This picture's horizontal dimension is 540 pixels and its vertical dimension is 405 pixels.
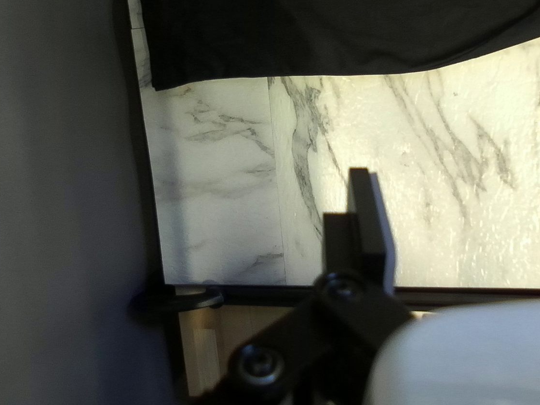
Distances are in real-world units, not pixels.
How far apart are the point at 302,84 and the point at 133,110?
206 millimetres

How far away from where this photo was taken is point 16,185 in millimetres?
484

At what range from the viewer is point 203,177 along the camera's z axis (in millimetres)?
617

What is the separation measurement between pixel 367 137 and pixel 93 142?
11.69 inches

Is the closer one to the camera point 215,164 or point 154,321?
point 215,164

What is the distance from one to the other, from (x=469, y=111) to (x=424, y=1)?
0.390 ft

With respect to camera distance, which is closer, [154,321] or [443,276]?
[443,276]

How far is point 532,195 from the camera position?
0.52 m

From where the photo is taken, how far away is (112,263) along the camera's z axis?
61.0 centimetres

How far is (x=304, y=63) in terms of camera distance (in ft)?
1.80

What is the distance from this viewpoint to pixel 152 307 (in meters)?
0.64

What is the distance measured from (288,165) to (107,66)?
0.23m

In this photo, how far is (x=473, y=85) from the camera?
0.51 metres

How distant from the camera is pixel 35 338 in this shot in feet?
1.66

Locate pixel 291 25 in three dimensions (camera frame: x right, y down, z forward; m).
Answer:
(0.023, -0.186, 0.545)

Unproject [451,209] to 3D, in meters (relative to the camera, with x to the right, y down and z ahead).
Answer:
(0.193, 0.008, 0.542)

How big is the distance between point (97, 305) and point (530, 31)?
0.53m

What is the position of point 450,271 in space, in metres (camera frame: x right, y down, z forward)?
(0.197, 0.075, 0.558)

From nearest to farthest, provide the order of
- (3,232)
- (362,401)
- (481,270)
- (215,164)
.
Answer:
(362,401), (3,232), (481,270), (215,164)

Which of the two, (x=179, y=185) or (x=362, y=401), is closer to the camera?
(x=362, y=401)

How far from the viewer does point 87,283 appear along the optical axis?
57.2 cm

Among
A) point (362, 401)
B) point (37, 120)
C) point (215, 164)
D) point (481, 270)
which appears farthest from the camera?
point (215, 164)
